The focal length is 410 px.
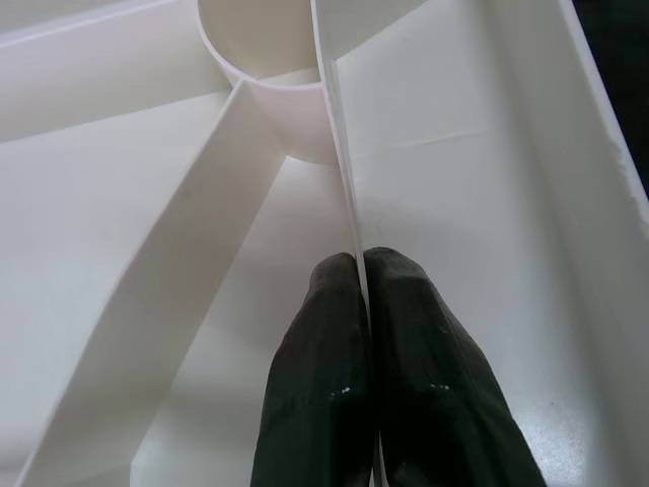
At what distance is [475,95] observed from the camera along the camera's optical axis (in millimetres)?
135

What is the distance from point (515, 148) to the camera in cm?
12.5

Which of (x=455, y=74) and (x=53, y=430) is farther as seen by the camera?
(x=455, y=74)

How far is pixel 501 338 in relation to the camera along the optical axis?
0.342 feet

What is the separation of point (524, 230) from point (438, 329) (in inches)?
2.62

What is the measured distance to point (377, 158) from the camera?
131 mm

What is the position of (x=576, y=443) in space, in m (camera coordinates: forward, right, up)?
(0.091, 0.056, -0.045)

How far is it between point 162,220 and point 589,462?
0.12 meters

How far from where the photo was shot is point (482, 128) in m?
0.13

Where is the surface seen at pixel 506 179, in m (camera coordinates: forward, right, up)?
(0.121, 0.053, 0.019)

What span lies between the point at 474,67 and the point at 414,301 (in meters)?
0.10

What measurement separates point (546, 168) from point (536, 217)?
0.01 meters

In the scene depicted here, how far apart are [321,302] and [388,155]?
74 mm

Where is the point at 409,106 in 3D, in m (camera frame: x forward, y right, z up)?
(0.137, 0.027, 0.045)

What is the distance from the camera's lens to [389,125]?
13.5 cm

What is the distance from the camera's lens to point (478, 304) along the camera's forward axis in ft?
0.36

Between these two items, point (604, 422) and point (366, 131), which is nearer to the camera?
point (604, 422)

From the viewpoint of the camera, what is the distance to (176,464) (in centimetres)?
11.6

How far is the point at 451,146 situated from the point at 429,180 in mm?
14

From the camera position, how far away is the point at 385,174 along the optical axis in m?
0.13
